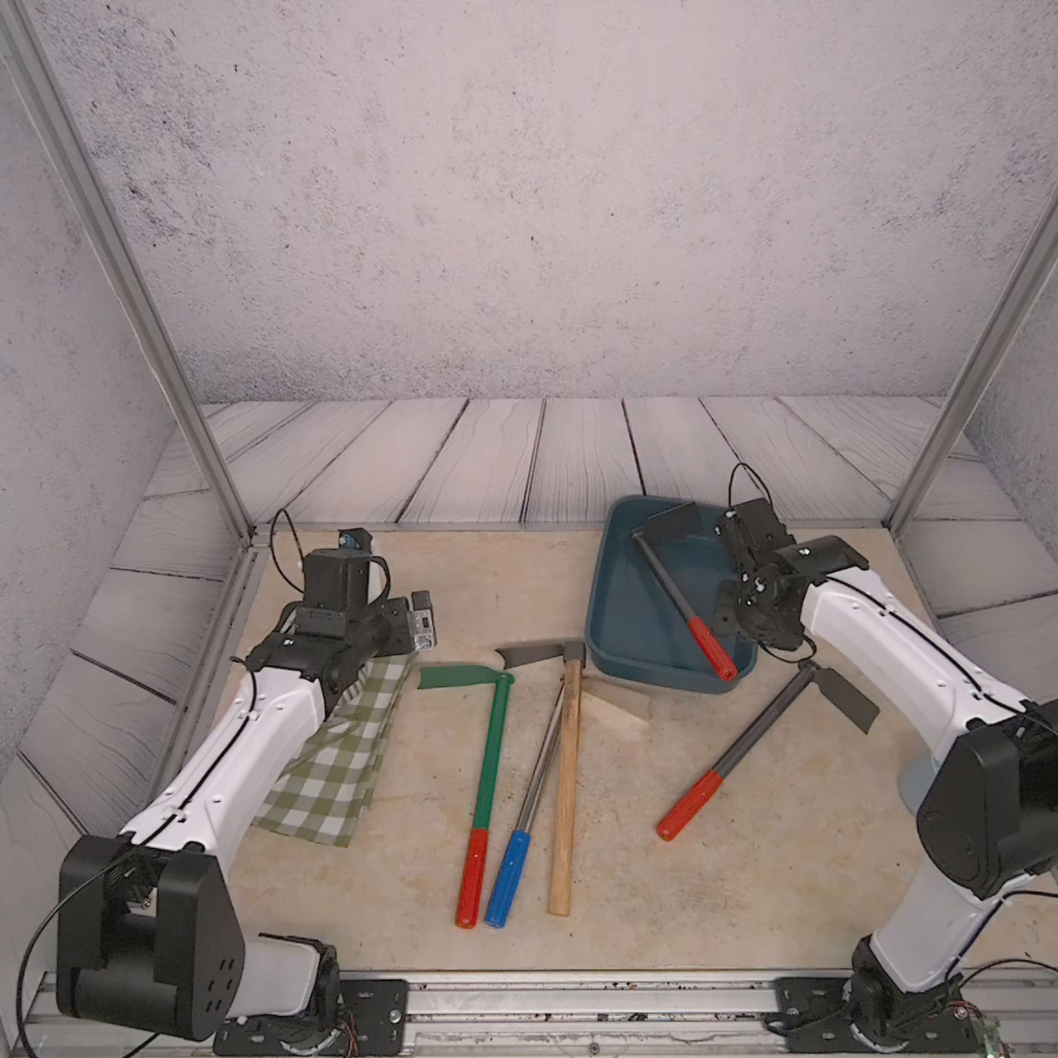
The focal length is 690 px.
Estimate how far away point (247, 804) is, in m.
0.491
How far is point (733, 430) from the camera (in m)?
1.132
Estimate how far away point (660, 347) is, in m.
1.013
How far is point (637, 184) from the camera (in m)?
0.847
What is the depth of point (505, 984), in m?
0.780
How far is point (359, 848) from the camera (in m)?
0.873
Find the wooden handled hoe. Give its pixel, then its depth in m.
(519, 650), 1.056 m
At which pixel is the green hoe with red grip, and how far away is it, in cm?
(475, 864), 83.7 cm
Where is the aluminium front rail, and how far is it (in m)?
(1034, 1022), 0.759 m
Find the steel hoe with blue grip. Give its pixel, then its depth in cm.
(512, 859), 84.2 cm
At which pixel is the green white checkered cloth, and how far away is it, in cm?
(328, 797), 90.6 cm
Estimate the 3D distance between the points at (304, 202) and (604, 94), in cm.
38.2
